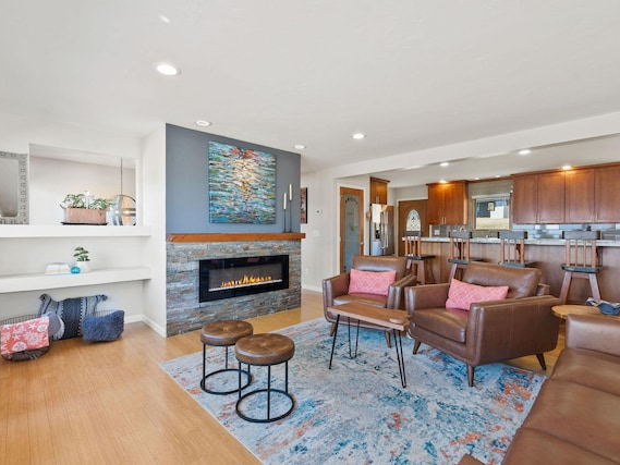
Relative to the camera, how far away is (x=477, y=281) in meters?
3.19

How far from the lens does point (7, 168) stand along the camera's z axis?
10.5ft

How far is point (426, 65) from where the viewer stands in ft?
7.48

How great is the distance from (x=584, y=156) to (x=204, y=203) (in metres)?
6.29

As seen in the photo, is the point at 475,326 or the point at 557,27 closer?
the point at 557,27

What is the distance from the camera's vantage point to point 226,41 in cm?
198

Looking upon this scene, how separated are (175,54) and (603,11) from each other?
98.6 inches

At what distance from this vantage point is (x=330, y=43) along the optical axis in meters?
2.01

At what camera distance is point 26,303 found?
338 centimetres

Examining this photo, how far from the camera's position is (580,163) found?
19.2 feet

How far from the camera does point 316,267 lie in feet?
20.7

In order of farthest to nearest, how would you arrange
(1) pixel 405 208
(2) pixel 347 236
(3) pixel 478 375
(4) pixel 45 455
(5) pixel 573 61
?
(1) pixel 405 208 → (2) pixel 347 236 → (3) pixel 478 375 → (5) pixel 573 61 → (4) pixel 45 455

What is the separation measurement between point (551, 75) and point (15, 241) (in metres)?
5.22

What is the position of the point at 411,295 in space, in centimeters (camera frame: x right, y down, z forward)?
(96, 60, 304)

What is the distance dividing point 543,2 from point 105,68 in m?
2.78

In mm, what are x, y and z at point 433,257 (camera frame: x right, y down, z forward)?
(1950, 399, 5071)

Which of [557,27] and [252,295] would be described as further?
[252,295]

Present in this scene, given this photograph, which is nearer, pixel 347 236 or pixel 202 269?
pixel 202 269

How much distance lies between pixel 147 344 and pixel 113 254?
1.37m

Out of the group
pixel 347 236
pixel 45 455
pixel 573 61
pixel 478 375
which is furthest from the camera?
pixel 347 236

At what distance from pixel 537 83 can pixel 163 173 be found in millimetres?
3651

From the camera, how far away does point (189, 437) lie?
1.86 m

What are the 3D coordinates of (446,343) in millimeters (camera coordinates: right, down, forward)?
(1130, 924, 2657)
